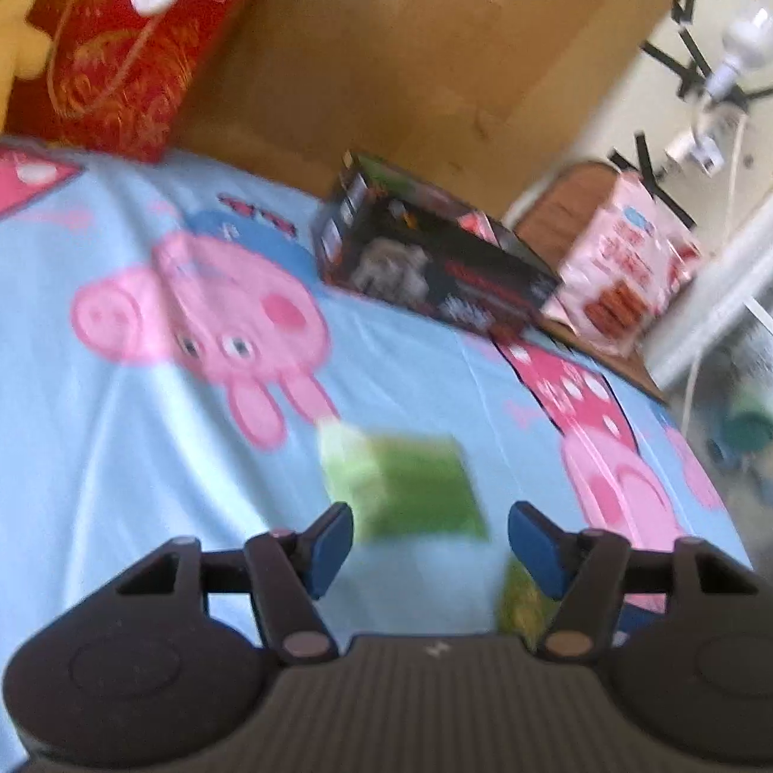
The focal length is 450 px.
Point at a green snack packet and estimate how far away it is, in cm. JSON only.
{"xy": [401, 487], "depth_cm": 19.0}
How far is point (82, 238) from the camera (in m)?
0.184
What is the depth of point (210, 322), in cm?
21.0
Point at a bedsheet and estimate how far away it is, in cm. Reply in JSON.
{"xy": [153, 350], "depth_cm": 17.1}
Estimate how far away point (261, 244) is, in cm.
29.1
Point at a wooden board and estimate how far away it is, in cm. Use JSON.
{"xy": [471, 95], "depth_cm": 40.3}
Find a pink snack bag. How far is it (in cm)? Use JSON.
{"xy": [626, 267], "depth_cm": 51.1}
